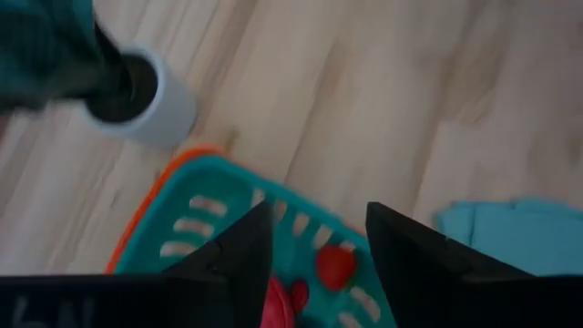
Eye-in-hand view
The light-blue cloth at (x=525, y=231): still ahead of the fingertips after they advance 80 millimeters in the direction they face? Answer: yes
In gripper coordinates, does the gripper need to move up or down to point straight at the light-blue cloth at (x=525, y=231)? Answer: down
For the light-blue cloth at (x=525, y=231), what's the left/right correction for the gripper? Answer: right: 212 millimeters
